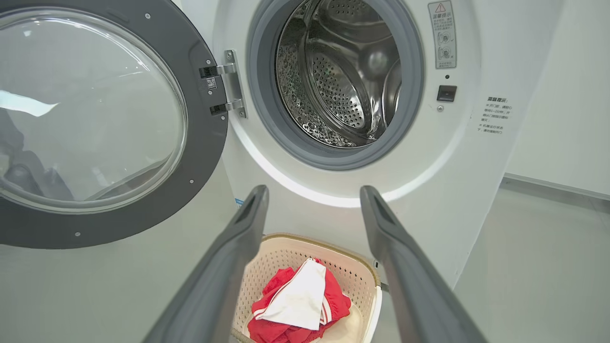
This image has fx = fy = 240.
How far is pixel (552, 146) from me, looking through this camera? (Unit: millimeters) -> 696 mm
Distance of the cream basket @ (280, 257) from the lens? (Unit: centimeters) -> 54.0 cm
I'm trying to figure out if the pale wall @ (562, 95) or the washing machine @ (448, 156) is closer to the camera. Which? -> the washing machine
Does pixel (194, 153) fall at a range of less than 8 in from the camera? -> no
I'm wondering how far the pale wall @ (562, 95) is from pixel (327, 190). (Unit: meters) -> 0.738 m
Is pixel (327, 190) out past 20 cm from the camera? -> yes
